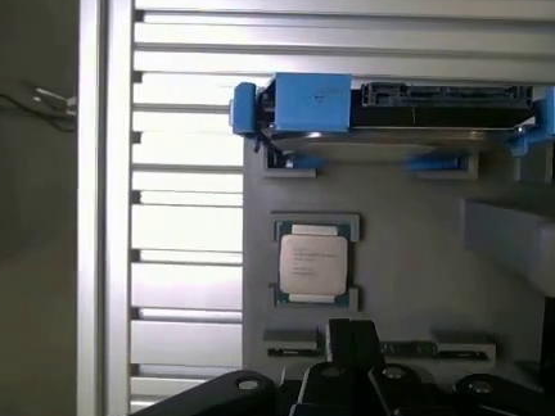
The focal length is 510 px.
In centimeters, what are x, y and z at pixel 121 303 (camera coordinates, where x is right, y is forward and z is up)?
(-10.5, 34.9, -6.5)

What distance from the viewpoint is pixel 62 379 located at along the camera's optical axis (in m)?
1.225

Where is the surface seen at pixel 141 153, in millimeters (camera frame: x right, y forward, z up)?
(-90, 343, 37)

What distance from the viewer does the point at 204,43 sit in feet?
1.095

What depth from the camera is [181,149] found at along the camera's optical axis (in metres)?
0.340

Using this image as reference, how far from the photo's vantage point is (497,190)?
316 millimetres

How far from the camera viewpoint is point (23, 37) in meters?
1.153

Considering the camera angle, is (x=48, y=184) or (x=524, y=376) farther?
(x=48, y=184)

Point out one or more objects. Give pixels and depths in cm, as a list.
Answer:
- chip (315, 263): 31.6 cm

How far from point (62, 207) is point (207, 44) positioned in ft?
3.175

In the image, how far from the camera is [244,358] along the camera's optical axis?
1.110ft

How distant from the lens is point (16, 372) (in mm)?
1236

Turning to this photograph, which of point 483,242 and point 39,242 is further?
point 39,242

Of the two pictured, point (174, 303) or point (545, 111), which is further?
point (174, 303)

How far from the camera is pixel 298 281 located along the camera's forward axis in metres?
0.318

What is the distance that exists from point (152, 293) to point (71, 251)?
3.054 feet

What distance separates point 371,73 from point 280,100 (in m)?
0.173

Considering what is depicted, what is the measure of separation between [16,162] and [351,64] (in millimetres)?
1080
